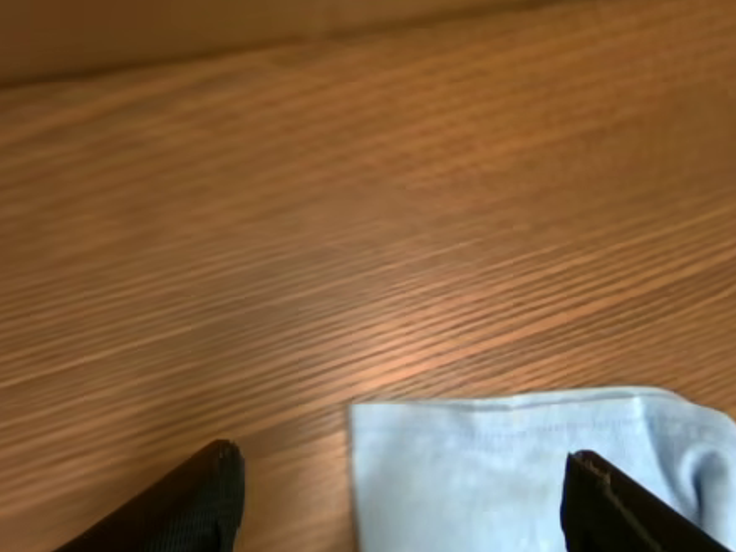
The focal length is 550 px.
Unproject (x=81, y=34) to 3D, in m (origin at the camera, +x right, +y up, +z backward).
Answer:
(-0.109, 0.092, -0.215)

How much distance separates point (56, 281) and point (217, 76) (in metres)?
0.109

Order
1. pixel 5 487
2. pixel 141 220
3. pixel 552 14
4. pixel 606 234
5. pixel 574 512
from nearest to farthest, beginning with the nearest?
pixel 574 512, pixel 5 487, pixel 141 220, pixel 606 234, pixel 552 14

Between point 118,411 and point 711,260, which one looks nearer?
point 118,411

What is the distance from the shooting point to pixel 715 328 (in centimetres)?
23.7

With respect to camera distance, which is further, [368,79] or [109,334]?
[368,79]

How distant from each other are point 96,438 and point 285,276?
89 millimetres

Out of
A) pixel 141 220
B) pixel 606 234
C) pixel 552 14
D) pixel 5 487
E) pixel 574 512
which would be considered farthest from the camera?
pixel 552 14

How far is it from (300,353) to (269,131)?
9.9cm

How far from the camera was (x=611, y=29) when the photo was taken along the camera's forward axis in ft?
0.925

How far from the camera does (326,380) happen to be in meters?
0.213

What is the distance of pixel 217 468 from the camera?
85mm

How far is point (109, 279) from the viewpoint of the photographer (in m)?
0.217

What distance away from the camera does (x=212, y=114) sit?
242 mm

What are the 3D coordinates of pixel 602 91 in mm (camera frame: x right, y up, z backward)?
(120, 94, -269)

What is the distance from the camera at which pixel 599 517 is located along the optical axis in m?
0.077

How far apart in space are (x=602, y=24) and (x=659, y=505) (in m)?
0.283

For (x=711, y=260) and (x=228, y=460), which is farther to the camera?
(x=711, y=260)

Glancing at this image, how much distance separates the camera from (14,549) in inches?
7.36

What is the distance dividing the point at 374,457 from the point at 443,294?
71 millimetres

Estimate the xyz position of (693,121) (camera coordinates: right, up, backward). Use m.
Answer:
(0.169, 0.080, -0.270)

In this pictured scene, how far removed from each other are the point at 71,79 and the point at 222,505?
0.217 m

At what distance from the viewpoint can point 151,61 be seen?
24.1 cm
